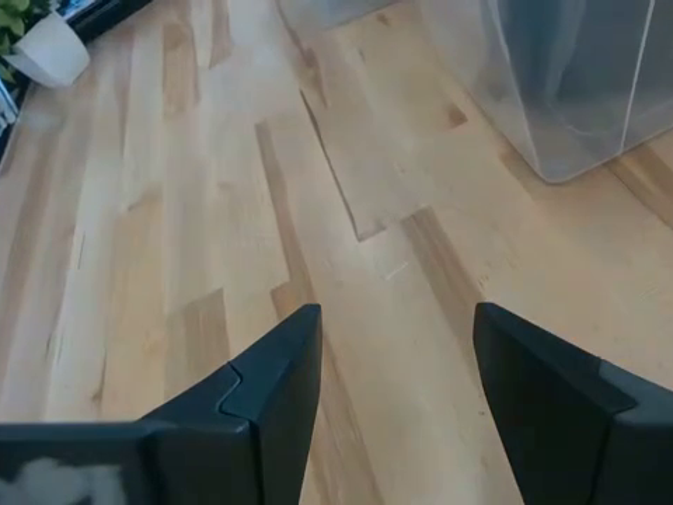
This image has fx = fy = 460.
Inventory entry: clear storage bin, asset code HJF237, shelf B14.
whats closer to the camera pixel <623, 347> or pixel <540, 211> pixel <623, 347>
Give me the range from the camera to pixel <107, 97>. 524 millimetres
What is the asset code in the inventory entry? HJF237
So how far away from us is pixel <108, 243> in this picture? 361 millimetres
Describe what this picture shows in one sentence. A dark two-fingered gripper is open above a light wooden surface, with a clear plastic container at the upper right and a green plant in a white pot at the upper left.
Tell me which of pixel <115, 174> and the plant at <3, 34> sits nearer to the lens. pixel <115, 174>
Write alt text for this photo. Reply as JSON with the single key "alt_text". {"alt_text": "Open dark gripper over a wood-plank surface, with a translucent plastic bin and a small potted plant near the edges"}
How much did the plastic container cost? Can't tell from the photo.
